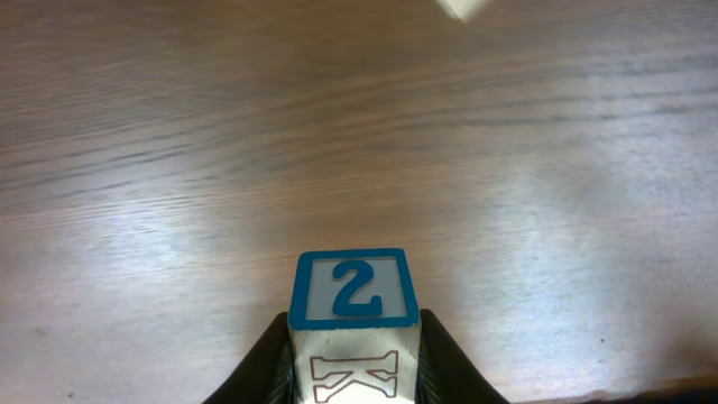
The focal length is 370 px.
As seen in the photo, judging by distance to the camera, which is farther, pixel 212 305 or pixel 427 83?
pixel 212 305

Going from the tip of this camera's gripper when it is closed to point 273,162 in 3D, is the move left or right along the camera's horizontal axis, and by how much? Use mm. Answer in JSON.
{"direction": "left", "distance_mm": 43}

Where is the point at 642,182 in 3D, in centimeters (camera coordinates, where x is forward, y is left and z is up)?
(19.9, -15.6, 1.1)

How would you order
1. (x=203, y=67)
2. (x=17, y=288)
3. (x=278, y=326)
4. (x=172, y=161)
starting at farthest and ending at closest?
(x=17, y=288) > (x=172, y=161) > (x=203, y=67) > (x=278, y=326)

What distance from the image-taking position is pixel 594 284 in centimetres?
24.9

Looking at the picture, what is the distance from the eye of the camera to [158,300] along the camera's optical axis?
0.241 meters

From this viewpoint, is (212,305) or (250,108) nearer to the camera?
(250,108)

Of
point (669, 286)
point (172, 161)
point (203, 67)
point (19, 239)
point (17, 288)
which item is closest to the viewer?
point (203, 67)

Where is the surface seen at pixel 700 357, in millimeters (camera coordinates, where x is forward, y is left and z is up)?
(313, -295, -134)

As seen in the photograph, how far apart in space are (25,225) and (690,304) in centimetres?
44.1

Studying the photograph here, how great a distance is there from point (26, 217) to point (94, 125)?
0.080m

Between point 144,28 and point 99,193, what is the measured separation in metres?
0.094

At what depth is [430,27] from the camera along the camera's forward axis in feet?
0.488

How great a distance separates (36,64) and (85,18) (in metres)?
0.033

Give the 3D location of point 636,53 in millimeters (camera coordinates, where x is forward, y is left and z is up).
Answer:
(157, -121, 65)

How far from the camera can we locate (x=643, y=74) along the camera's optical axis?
0.535 ft

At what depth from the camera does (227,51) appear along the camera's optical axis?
0.151m

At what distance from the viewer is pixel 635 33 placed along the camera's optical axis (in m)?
0.152

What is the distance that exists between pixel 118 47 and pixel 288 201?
10.1cm

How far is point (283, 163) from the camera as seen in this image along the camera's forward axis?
0.602ft

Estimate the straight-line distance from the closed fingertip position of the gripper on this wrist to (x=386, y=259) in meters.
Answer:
0.020

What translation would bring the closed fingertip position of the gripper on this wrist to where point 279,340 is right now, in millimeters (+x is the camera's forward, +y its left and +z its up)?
(-18, 16, 5)

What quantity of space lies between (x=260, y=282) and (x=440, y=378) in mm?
184

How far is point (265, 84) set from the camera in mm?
160

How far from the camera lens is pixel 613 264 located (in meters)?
0.237

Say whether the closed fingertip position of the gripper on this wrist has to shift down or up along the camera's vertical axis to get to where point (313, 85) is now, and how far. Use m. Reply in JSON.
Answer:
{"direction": "up", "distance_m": 0.085}

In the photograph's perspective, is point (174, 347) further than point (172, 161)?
Yes
